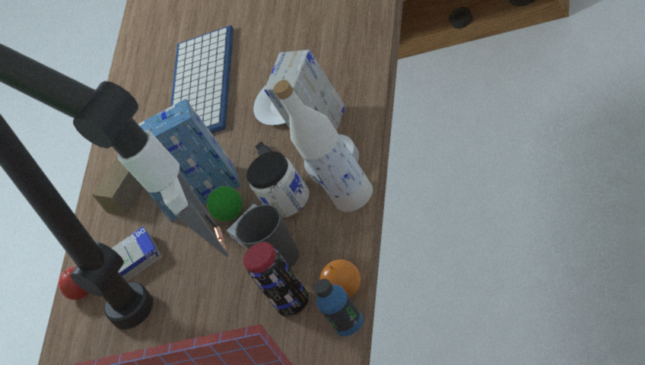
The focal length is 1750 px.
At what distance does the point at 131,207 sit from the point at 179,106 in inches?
11.56

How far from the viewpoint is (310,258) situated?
10.331 feet

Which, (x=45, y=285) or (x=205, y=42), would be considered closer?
(x=205, y=42)

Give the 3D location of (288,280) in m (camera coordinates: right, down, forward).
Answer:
(-0.058, 0.168, 3.022)

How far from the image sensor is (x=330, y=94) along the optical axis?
332.8 cm

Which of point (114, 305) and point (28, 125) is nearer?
point (114, 305)

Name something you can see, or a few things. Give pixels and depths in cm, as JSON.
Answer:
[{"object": "cup", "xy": [267, 230], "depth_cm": 317.4}, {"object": "keyboard", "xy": [204, 76], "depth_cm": 360.8}]

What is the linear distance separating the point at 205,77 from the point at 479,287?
0.872 metres

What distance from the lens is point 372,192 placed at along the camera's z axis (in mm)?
3188

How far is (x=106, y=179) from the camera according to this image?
3.461 meters

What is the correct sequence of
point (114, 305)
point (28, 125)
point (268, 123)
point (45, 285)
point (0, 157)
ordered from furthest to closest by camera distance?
1. point (28, 125)
2. point (45, 285)
3. point (268, 123)
4. point (114, 305)
5. point (0, 157)

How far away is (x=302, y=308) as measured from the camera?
3063 millimetres

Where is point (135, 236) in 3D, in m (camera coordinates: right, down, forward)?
(-0.357, 0.104, 3.354)

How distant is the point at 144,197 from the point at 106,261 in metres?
0.334

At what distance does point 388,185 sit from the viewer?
439.1 centimetres

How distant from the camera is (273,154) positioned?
321.8 centimetres

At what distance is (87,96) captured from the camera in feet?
8.436

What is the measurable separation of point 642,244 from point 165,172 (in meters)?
1.600
